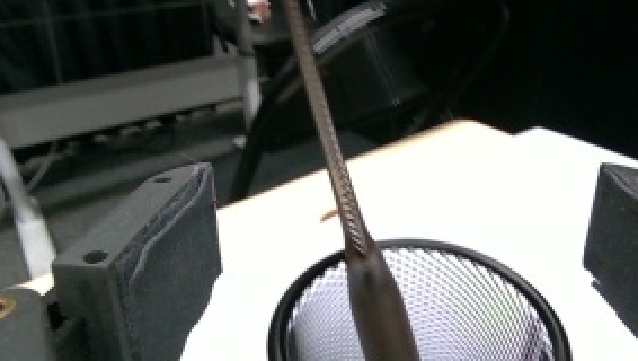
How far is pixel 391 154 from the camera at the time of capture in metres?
0.48

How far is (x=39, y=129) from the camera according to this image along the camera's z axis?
1.49 m

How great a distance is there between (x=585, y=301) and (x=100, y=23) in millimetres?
1804

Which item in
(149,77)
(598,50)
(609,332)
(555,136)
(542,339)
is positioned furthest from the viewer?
(149,77)

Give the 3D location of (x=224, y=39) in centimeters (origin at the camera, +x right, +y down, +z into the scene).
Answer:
(-36.0, -54.6, 196.2)

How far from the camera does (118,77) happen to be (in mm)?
1549

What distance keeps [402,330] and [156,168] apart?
6.065 feet

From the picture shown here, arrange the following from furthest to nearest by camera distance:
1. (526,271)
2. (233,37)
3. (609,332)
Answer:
(233,37) > (526,271) > (609,332)

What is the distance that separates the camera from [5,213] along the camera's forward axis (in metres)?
1.64

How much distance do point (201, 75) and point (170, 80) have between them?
0.10m

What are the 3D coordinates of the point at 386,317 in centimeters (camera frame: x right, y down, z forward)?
(1.4, 2.8, 9.8)

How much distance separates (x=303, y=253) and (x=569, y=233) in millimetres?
196

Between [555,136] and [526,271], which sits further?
[555,136]

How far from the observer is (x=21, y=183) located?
4.790 feet

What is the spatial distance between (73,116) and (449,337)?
1.56 metres

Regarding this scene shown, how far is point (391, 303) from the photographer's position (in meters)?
0.10

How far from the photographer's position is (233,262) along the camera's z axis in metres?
0.33

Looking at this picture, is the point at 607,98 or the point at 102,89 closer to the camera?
the point at 607,98

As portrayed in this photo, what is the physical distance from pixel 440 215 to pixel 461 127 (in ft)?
0.63

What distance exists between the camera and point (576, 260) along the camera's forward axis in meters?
0.32

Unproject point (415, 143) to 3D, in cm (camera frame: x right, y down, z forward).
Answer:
(10.2, -3.9, 50.3)

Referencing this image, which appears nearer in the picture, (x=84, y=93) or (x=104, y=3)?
(x=84, y=93)

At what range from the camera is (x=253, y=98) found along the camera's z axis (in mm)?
1726
